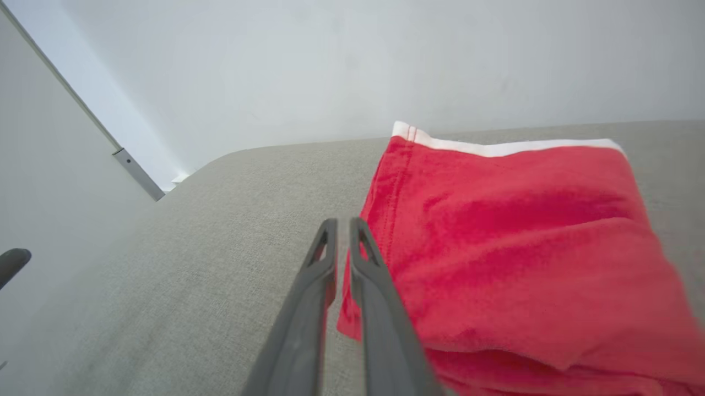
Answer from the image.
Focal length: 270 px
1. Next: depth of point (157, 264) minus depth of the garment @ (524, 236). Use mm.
189
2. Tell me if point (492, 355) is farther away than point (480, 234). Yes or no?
no
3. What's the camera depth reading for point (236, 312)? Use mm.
221
